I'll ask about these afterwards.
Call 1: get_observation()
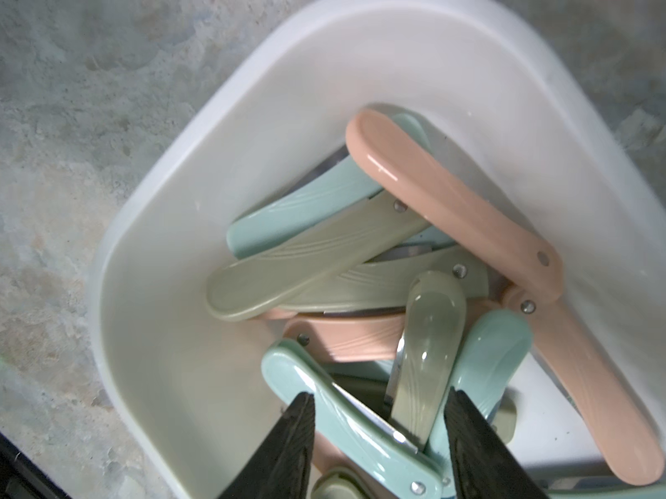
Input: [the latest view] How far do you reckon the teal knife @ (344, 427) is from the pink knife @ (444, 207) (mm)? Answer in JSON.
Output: {"estimate_mm": 95}
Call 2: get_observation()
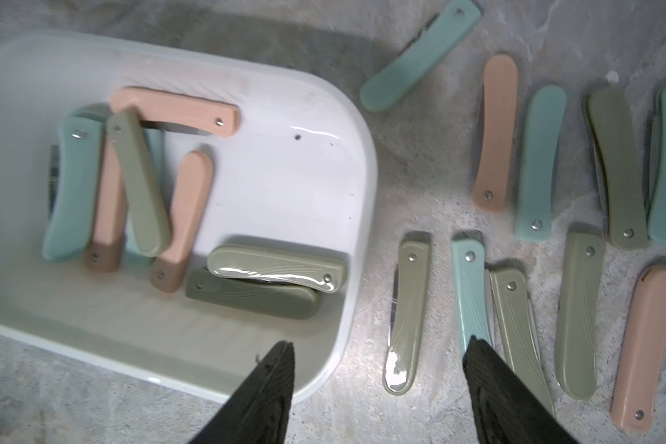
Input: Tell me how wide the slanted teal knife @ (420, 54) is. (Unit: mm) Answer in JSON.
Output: {"estimate_mm": 23}
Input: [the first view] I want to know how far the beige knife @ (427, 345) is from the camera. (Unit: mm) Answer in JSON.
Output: {"estimate_mm": 110}
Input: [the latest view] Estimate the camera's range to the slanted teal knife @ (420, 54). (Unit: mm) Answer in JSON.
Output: {"estimate_mm": 198}
